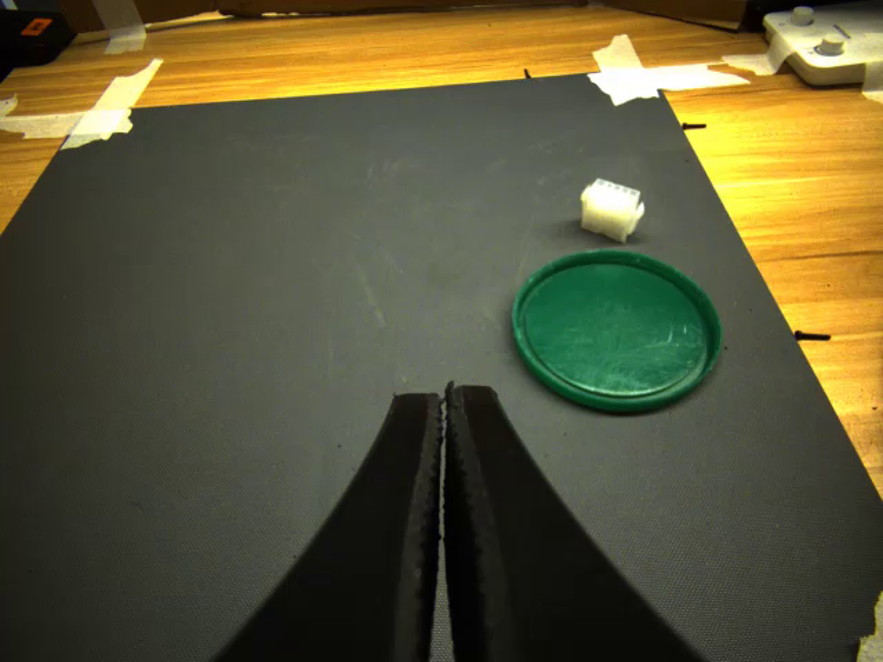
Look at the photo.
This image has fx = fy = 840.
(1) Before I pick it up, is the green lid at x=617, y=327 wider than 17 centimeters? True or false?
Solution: false
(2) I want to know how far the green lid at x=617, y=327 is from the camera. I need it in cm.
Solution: 33.5 centimeters
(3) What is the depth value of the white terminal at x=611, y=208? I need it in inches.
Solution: 14.5 inches
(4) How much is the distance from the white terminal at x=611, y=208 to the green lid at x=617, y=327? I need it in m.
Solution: 0.063 meters
